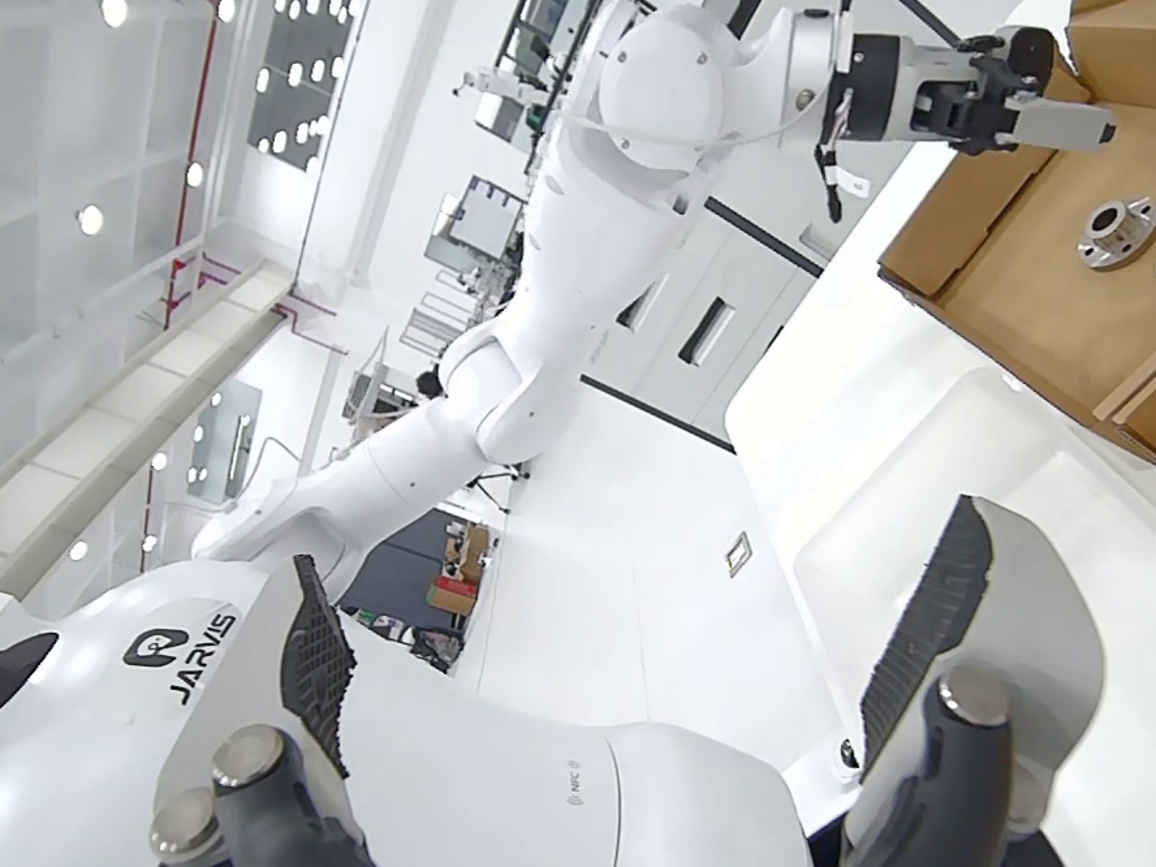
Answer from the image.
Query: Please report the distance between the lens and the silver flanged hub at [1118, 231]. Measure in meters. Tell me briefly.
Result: The distance between the lens and the silver flanged hub at [1118, 231] is 0.414 m.
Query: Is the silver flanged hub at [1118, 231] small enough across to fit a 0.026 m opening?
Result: no
